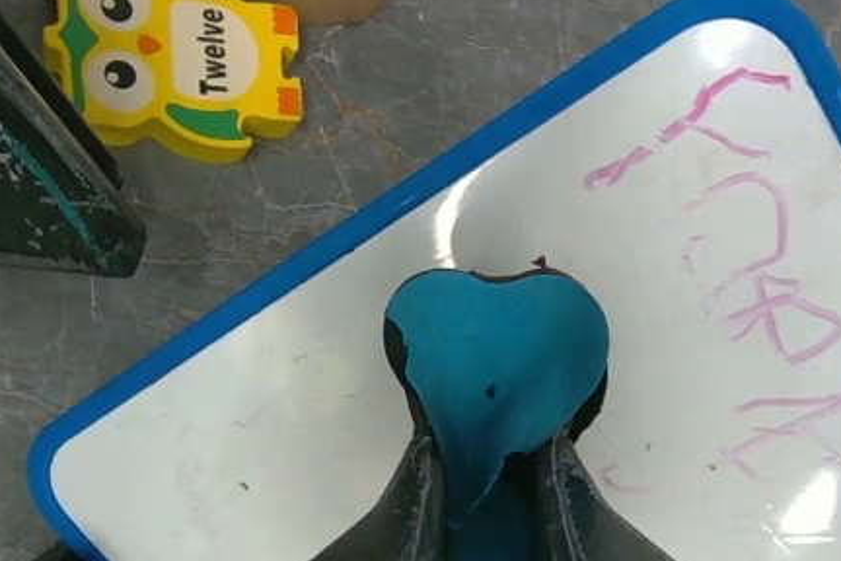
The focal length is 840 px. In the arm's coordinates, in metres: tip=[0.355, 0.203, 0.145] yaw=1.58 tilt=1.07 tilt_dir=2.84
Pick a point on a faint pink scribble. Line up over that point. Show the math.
Faint pink scribble: at (684, 125)
Going straight down, the gripper lands at: (296, 451)
Error right in the picture ≈ 0.033 m
Error up in the picture ≈ 0.062 m
Picture right, in the arm's axes = (cos(yaw), sin(yaw)) = (cos(1.58), sin(1.58)) = (-0.009, 1.000)
Picture up, in the arm's axes = (-sin(yaw), cos(yaw)) = (-1.000, -0.009)
Move = error right × picture right + error up × picture up = 0.033 × (-0.009, 1.000) + 0.062 × (-1.000, -0.009) = (-0.062, 0.032) m
Target = tip + move = (0.355, 0.203) + (-0.062, 0.032) = (0.293, 0.235) m
Distance to move = √((-0.062)² + 0.032²) = 0.070 m
Lined up to begin with (within 0.02 m)? 0.070 ≥ 0.02, so no
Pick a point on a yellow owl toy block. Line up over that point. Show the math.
Yellow owl toy block: at (168, 55)
Going straight down, the gripper lands at: (296, 451)
Error right in the picture ≈ -0.045 m
Error up in the picture ≈ 0.111 m
Picture right, in the arm's axes = (cos(yaw), sin(yaw)) = (cos(1.58), sin(1.58)) = (-0.009, 1.000)
Picture up, in the arm's axes = (-sin(yaw), cos(yaw)) = (-1.000, -0.009)
Move = error right × picture right + error up × picture up = -0.045 × (-0.009, 1.000) + 0.111 × (-1.000, -0.009) = (-0.111, -0.046) m
Target = tip + move = (0.355, 0.203) + (-0.111, -0.046) = (0.244, 0.157) m
Distance to move = √((-0.111)² + (-0.046)²) = 0.120 m
Lined up to begin with (within 0.02 m)? 0.120 ≥ 0.02, so no
